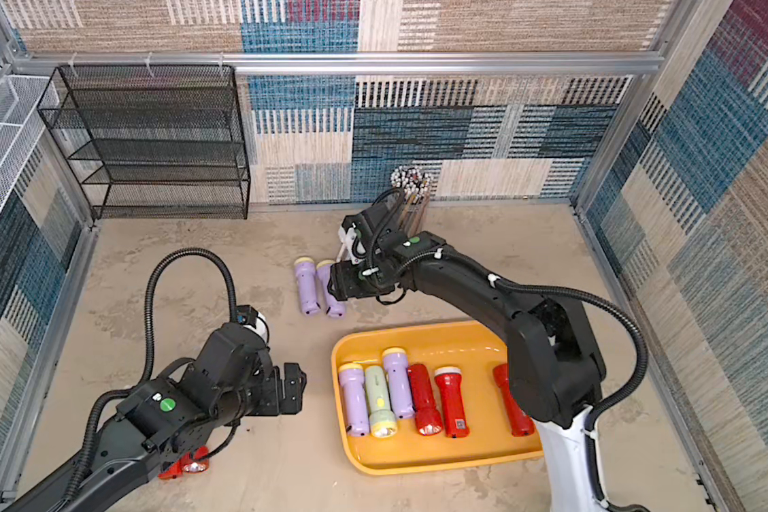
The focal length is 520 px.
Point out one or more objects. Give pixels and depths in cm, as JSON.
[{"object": "black mesh shelf rack", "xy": [141, 137], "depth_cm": 111.0}]
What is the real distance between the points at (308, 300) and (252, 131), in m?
0.39
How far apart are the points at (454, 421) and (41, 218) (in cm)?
90.5
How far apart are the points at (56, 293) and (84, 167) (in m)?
0.29
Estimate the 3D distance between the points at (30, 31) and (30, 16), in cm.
3.0
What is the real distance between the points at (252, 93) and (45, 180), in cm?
47.8
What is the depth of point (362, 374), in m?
0.93
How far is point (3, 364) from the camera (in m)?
0.93
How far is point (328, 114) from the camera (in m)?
1.08
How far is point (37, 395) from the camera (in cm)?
99.5
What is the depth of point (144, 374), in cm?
60.4
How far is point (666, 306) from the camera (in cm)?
98.0
